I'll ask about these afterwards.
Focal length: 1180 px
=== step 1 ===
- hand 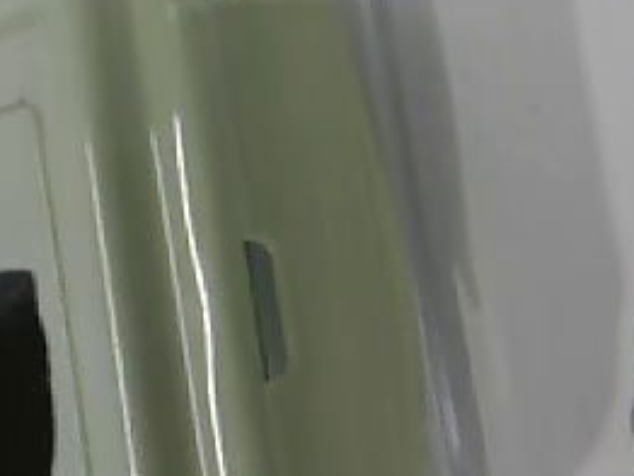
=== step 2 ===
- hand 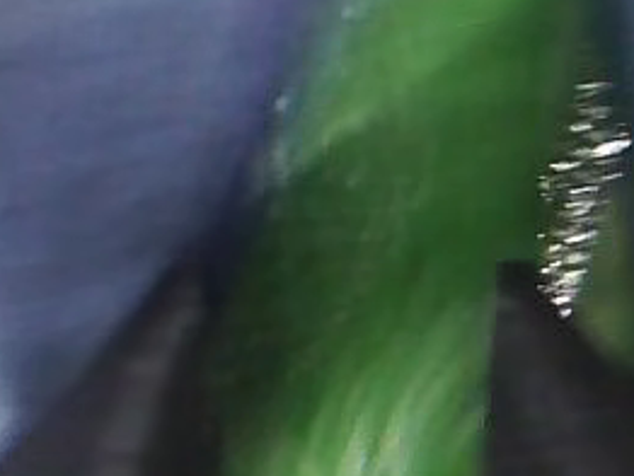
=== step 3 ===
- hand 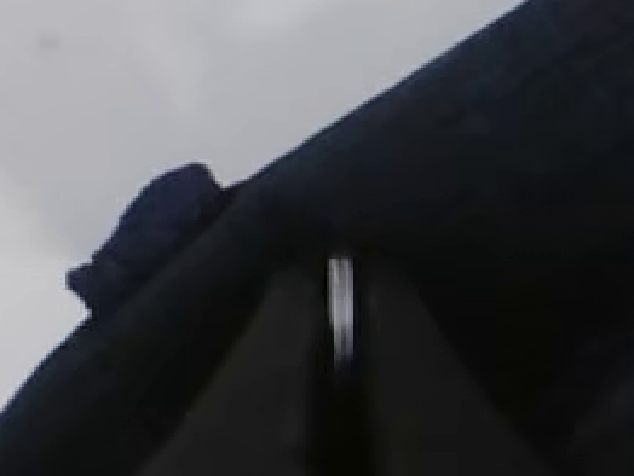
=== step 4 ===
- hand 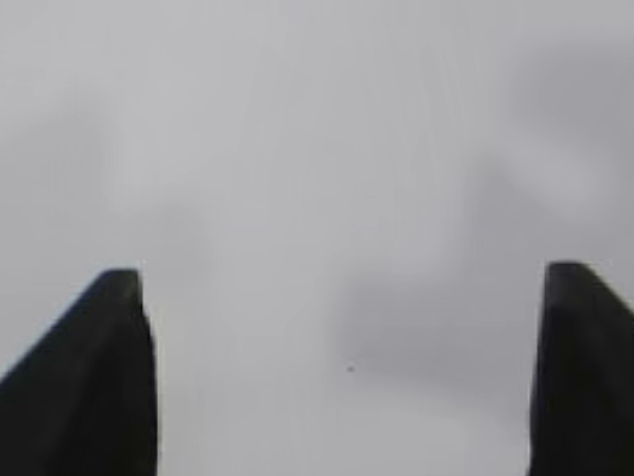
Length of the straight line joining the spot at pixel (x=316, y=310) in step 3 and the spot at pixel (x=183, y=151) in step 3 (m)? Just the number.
0.256
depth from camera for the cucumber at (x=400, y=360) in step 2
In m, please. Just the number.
0.106
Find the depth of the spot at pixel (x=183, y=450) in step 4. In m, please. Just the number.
0.359
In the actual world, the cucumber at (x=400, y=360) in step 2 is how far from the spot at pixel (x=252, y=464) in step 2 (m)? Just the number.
0.016
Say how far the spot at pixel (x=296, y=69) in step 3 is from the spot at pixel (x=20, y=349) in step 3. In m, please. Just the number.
0.115
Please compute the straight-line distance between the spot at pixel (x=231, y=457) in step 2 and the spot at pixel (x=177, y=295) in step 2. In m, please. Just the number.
0.015
